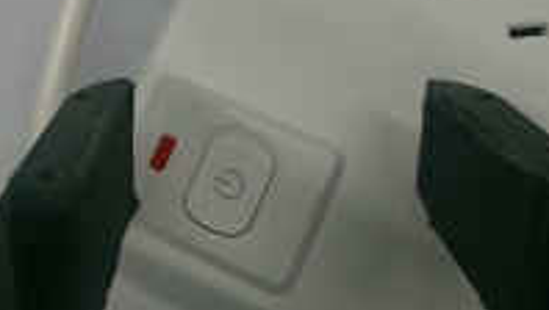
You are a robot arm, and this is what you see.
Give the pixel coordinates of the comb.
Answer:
The camera can't see the comb from here.
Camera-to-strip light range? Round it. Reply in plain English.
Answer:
I can't tell, because I don't see any strip light.
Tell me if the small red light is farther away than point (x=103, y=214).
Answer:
yes
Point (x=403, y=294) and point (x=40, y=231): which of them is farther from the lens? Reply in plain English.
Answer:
Point (x=403, y=294) is deeper.
